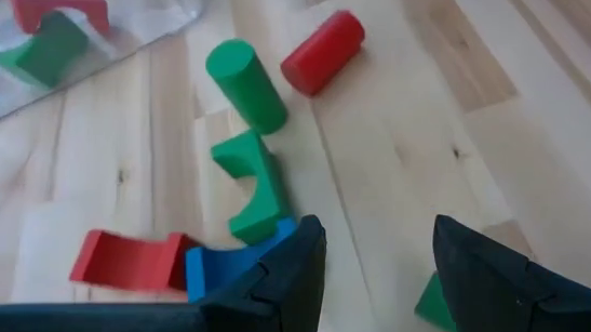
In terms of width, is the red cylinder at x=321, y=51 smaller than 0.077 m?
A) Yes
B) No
A)
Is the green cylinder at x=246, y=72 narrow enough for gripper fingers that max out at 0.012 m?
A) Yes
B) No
B)
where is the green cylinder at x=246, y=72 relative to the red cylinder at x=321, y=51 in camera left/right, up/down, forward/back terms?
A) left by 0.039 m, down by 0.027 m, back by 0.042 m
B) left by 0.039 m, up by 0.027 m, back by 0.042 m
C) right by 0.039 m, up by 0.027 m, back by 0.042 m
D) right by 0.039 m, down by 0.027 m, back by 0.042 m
A)
